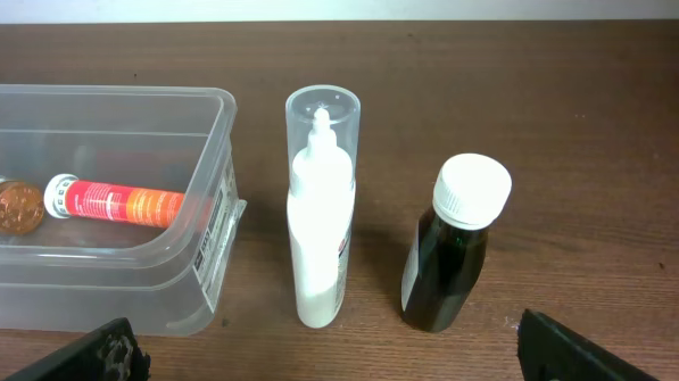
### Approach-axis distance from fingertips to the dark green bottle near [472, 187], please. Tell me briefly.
72mm ahead.

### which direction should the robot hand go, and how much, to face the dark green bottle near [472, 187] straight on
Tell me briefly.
67mm right and 13mm up, roughly.

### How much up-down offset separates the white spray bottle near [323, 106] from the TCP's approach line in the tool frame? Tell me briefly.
I'd say 45mm up.

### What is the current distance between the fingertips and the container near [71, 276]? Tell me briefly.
135mm from the fingertips.

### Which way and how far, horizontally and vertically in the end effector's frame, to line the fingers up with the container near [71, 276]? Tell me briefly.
Shift 112mm left and 31mm down.

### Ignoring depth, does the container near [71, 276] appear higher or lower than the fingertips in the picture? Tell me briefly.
In the picture, the container near [71, 276] appears higher than the fingertips.

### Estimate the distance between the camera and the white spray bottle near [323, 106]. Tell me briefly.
I'd say 149mm.

